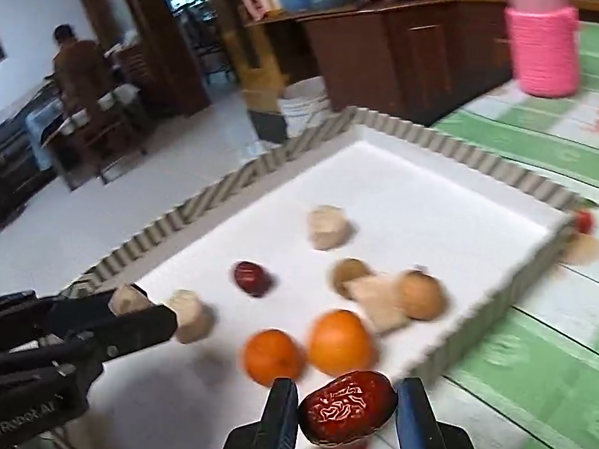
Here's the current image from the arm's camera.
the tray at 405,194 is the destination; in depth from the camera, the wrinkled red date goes farther
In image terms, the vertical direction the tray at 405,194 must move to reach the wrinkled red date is down.
